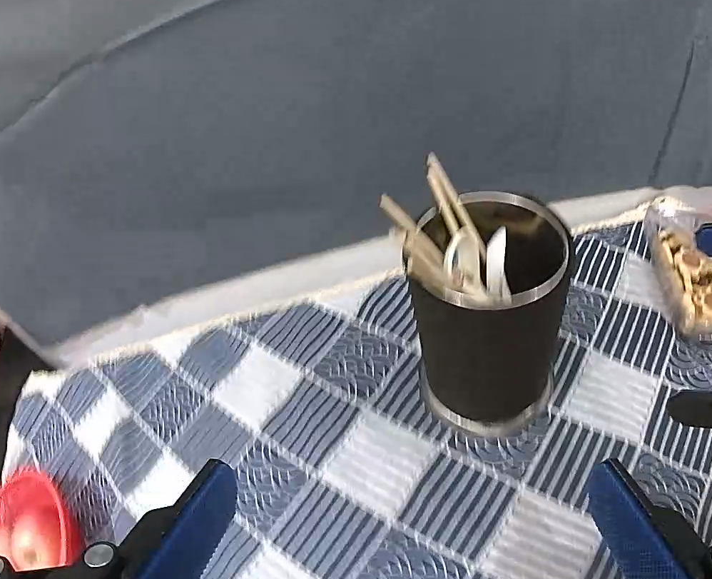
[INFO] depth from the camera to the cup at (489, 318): 23 centimeters
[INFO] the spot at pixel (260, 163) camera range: 42 centimeters
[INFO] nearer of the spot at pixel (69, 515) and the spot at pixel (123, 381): the spot at pixel (69, 515)
